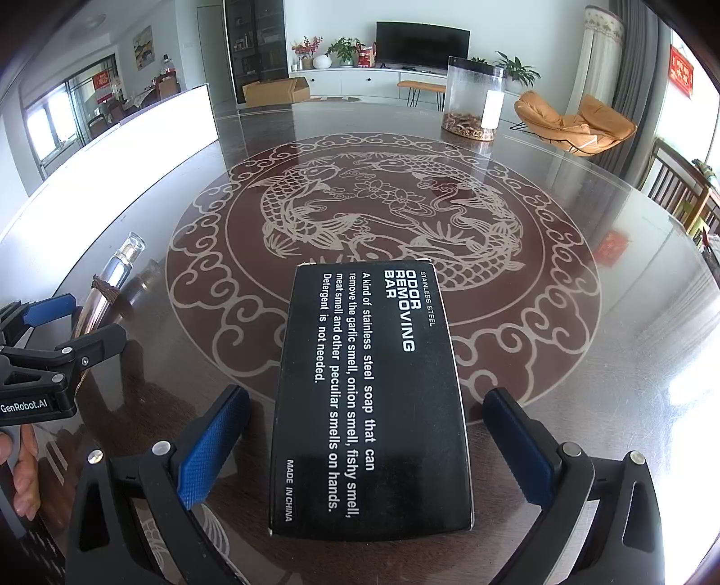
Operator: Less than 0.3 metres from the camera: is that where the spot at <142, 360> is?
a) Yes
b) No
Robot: a) Yes
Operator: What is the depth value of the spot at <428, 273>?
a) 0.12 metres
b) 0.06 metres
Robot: a) 0.12 metres
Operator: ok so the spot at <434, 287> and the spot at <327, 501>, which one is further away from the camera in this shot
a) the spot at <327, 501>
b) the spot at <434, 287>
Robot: b) the spot at <434, 287>
